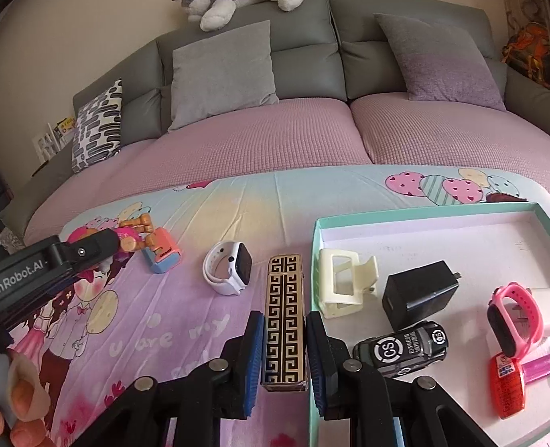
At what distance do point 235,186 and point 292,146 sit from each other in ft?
0.536

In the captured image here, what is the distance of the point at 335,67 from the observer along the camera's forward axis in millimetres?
773

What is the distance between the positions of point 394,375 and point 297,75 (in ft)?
2.996

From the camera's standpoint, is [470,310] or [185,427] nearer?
[185,427]

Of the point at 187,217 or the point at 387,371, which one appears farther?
the point at 187,217

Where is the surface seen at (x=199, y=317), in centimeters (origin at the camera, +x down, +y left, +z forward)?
(8.9, 7.4, 21.8)

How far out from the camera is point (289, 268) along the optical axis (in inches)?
5.50

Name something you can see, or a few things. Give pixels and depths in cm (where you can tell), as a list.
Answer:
- blue-and-coral block (163,253): 27.0 cm
- white smartwatch (228,273)
- teal tray (429,211): 21.0 cm
- long black-and-gold patterned case (285,323): 11.1 cm

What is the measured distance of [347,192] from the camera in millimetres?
305

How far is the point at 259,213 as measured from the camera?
309 mm

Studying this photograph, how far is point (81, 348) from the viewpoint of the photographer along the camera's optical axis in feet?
0.687

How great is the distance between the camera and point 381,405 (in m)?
0.051

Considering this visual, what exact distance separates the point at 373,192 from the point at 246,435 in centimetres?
29.2

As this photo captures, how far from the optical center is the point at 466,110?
19.56 inches

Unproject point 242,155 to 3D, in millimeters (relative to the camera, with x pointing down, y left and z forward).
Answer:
(-139, 66, 485)

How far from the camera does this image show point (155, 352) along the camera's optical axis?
0.642 feet

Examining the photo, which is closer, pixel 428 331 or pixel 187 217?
pixel 428 331

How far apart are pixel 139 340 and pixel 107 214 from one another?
0.345m
